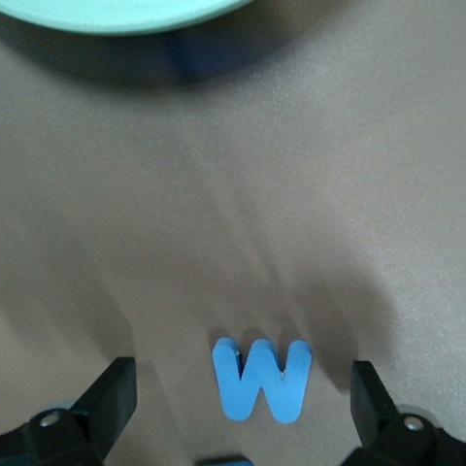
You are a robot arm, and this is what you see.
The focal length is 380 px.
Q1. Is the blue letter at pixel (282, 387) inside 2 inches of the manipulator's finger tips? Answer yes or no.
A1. Yes.

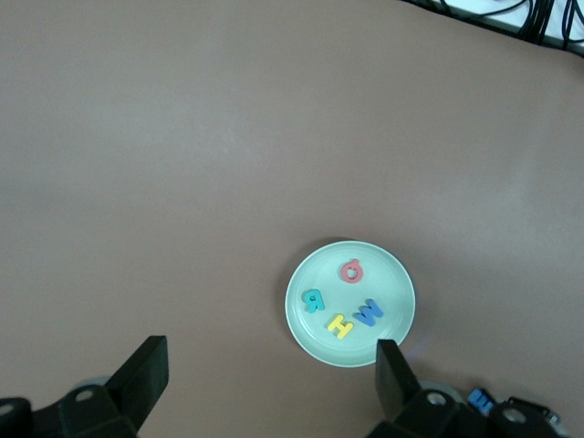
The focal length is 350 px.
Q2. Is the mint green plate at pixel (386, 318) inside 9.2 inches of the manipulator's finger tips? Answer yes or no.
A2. No.

